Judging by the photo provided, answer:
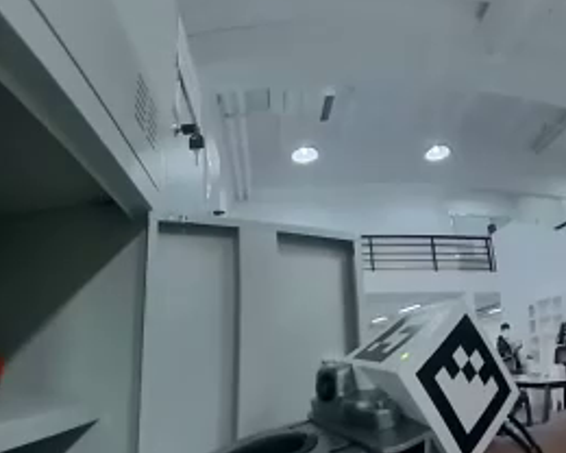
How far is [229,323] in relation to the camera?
34.4 centimetres

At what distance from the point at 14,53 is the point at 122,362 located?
0.975 ft

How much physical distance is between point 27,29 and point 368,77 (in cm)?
200.9

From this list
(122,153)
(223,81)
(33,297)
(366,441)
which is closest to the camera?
(366,441)

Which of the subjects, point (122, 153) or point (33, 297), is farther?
point (33, 297)

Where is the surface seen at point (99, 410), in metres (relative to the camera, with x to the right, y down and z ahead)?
(-0.184, 0.192, 0.269)

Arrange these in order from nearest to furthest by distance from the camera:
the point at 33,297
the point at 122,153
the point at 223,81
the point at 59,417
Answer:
the point at 59,417, the point at 122,153, the point at 33,297, the point at 223,81

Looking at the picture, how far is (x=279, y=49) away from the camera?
1.886 meters

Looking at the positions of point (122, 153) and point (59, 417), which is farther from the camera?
point (122, 153)

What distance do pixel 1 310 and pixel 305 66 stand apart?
1.934 metres

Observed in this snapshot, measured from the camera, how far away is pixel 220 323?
1.117ft

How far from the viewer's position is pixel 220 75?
1849mm

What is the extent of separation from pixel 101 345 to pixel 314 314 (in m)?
0.254

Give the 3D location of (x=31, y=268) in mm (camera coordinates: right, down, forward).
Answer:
(-309, 41, 329)

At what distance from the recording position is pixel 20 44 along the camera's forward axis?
0.453ft

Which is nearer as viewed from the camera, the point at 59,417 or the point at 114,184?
the point at 59,417

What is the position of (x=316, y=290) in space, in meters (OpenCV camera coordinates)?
(0.043, 0.076, 0.412)

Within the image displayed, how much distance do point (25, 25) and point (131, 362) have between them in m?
0.310

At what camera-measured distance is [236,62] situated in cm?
186.3

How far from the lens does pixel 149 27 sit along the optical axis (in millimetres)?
389

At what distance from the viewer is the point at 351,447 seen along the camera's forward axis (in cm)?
15.6

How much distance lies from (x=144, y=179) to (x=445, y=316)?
0.956 ft

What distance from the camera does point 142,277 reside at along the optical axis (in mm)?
334
